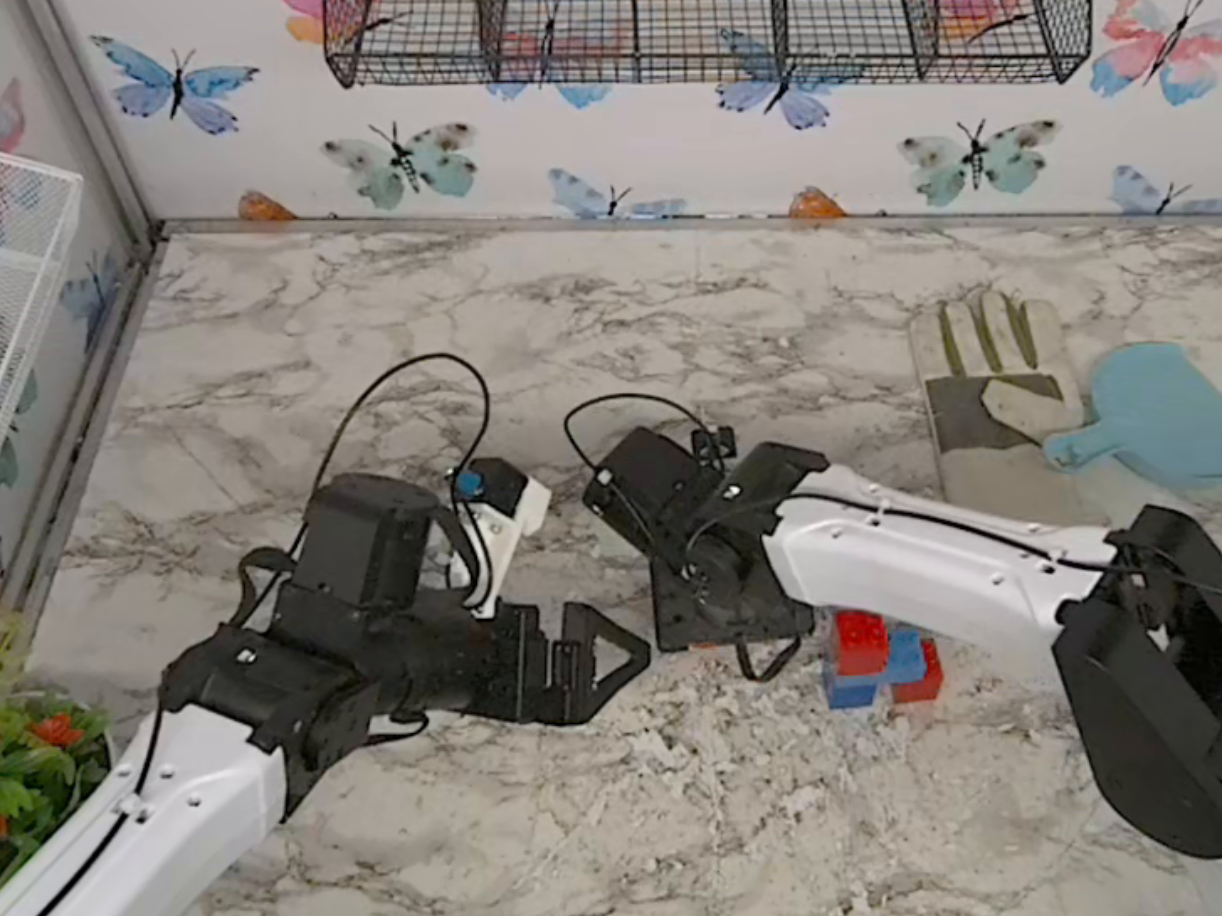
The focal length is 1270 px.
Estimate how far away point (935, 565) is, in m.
0.594
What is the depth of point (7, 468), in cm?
106.3
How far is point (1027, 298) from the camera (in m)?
1.177
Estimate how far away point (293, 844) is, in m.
0.863
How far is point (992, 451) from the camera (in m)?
1.059
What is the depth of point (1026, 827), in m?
0.874
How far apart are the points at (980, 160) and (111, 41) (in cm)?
80.0
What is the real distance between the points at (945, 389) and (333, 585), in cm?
62.4
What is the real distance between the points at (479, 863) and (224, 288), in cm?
59.8
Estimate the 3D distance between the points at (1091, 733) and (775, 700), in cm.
41.6
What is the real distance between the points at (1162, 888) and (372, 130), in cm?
90.4
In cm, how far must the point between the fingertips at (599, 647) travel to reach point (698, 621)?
7.6
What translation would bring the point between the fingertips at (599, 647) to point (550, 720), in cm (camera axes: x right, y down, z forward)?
-2.1, 1.7, -9.6
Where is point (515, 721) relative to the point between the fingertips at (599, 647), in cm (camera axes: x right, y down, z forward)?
-4.0, 1.6, -10.4
